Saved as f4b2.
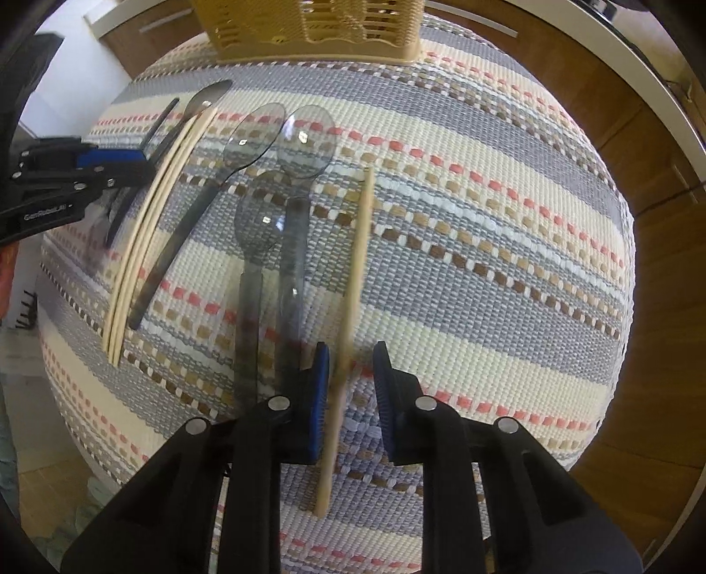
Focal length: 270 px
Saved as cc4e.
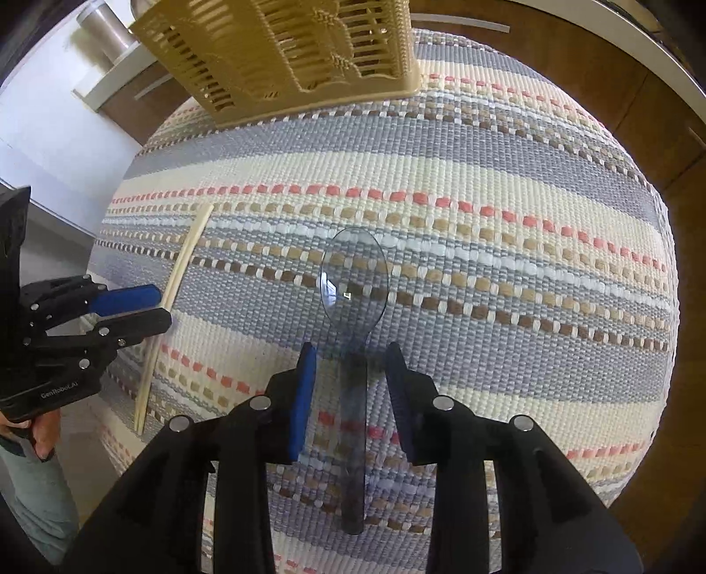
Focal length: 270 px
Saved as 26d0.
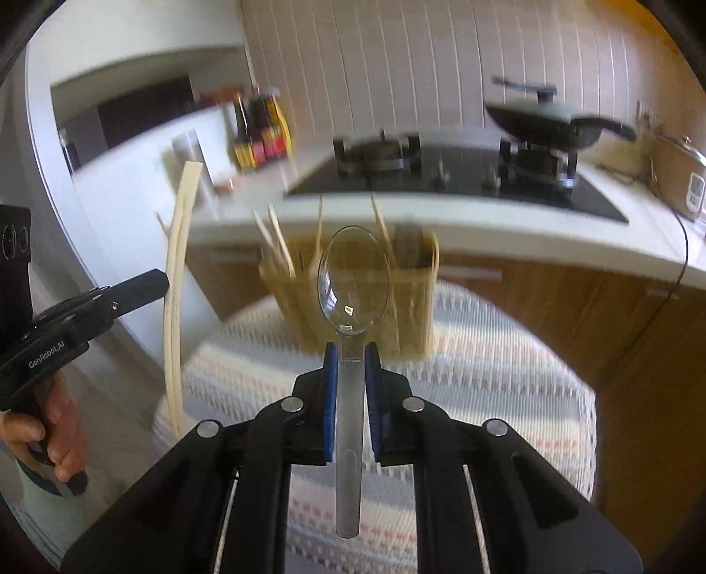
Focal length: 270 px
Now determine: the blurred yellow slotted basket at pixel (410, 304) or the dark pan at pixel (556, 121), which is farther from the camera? The dark pan.
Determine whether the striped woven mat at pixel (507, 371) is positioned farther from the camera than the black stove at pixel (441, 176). No.
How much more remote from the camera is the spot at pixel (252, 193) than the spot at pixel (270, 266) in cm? 31.6 centimeters.
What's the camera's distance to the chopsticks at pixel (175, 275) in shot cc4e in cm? 17.2 centimeters.
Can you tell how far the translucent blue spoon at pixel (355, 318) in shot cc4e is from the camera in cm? 13.7 centimeters.
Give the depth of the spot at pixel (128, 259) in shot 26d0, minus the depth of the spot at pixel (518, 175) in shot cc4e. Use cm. 35.5 centimeters.
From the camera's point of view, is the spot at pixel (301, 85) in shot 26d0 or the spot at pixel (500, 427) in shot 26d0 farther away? The spot at pixel (301, 85) in shot 26d0.
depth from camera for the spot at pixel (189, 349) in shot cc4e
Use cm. 15.6 centimeters.
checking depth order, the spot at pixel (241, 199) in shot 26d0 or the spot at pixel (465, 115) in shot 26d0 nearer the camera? The spot at pixel (241, 199) in shot 26d0.
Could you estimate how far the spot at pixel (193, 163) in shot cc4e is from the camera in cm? 20.0 centimeters.
